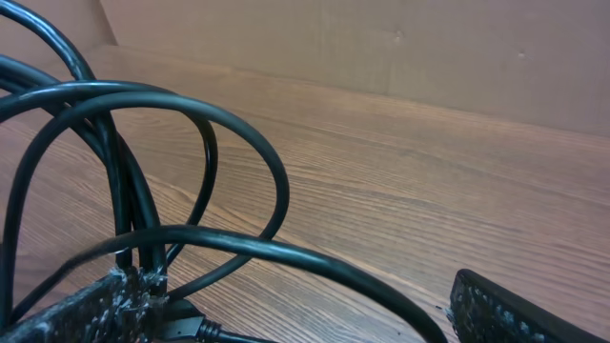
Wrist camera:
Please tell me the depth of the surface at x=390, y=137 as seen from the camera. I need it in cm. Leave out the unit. 51.5
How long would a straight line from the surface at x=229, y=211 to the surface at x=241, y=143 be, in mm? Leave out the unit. 152
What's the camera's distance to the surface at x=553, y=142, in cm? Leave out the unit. 48.7
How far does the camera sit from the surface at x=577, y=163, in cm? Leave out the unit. 44.8
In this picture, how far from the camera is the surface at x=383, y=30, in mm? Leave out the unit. 554
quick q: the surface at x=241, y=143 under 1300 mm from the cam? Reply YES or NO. YES
